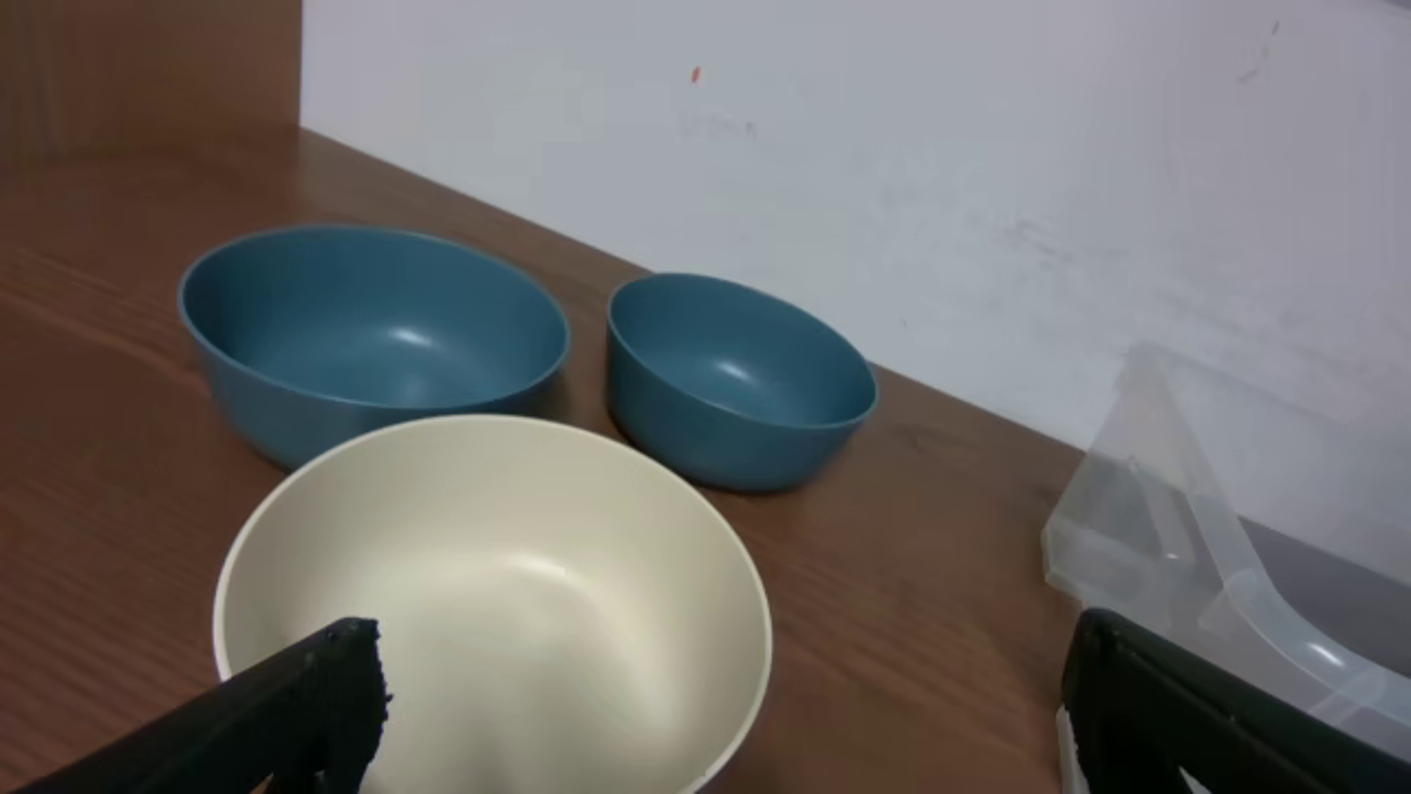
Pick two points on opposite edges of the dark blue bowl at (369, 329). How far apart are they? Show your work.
Actual span ≈ 15.9 cm
Edge pixels: (203, 367), (538, 288)
Span in the image = √((538 − 203)² + (367 − 288)²) = 344 px
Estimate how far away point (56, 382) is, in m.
0.320
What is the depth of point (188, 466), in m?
0.305
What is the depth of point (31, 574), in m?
0.246
